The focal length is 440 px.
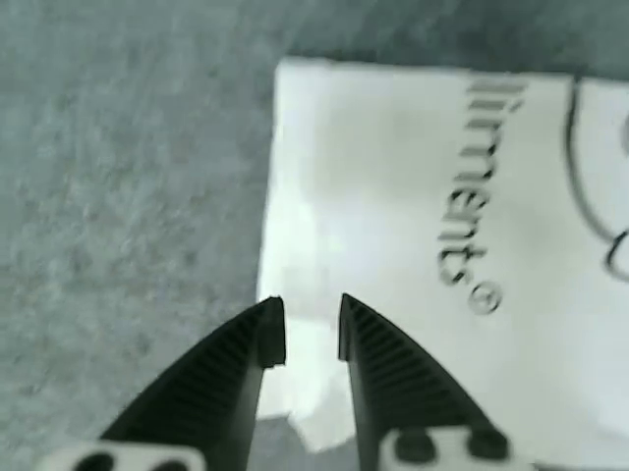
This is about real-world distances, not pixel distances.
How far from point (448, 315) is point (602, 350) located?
0.213 ft

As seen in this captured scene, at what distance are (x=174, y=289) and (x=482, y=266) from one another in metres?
0.13

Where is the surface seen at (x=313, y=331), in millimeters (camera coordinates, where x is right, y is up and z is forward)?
(0, -40, 189)

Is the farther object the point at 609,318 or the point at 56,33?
the point at 609,318

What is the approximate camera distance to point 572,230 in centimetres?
17.6

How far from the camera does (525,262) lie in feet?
0.59

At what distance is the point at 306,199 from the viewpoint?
0.573 feet

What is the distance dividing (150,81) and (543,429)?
0.702ft

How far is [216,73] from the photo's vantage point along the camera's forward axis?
0.531 feet

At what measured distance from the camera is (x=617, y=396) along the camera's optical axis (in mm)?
188

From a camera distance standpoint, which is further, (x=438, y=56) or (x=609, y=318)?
(x=609, y=318)

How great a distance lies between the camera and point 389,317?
188 mm

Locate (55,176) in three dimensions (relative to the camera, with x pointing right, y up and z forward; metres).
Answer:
(-0.099, 0.024, 0.172)

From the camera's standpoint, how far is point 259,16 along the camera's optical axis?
0.16m

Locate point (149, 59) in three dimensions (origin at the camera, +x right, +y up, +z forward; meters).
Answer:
(-0.059, 0.064, 0.161)

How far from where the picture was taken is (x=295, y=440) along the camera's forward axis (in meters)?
0.20

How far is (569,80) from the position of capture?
164 millimetres

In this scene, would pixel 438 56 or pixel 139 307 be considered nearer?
pixel 438 56

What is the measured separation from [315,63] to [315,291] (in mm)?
89

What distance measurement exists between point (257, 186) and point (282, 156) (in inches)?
0.60
